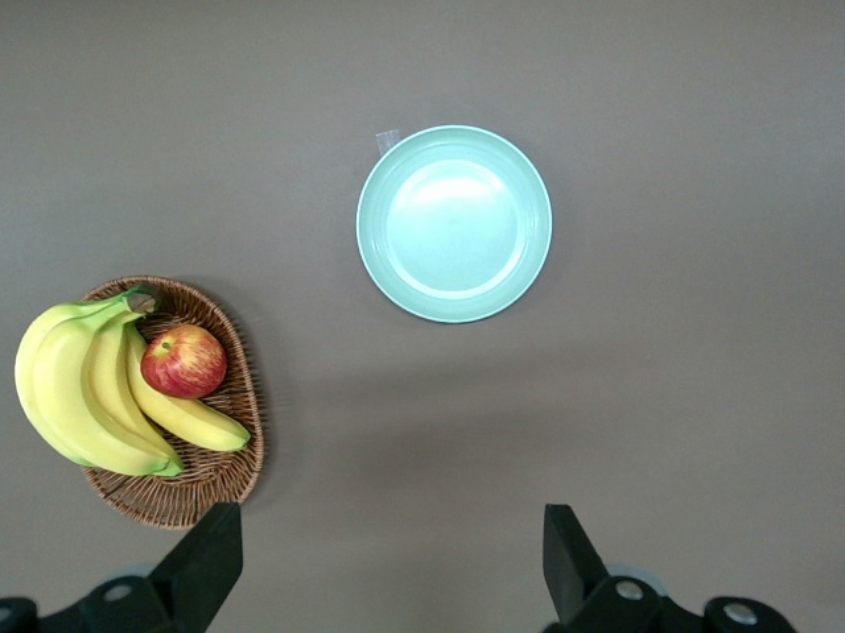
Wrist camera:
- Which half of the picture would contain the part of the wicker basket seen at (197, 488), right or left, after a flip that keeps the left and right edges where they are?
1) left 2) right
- 1
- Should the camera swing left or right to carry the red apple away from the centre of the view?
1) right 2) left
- 1
